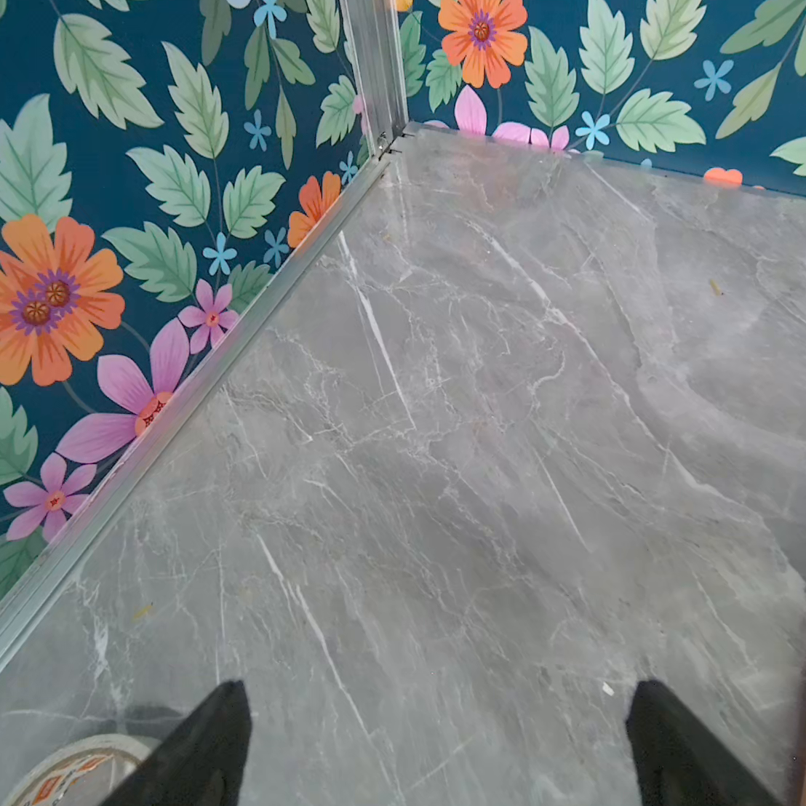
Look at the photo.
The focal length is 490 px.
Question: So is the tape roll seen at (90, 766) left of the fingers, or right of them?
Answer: left

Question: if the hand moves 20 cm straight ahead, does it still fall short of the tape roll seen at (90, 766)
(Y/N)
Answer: N

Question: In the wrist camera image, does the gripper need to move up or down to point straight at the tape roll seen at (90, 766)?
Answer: down

